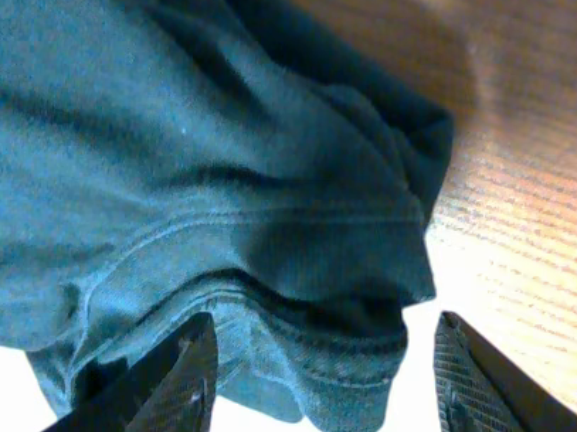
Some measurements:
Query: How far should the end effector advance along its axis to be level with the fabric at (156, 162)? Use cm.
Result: ~3.6cm
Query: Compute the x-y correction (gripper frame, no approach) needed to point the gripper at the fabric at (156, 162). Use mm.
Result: Left by 43mm; up by 27mm
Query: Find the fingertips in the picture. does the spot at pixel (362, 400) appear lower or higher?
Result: Lower
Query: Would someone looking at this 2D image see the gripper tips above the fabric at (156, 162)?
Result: No
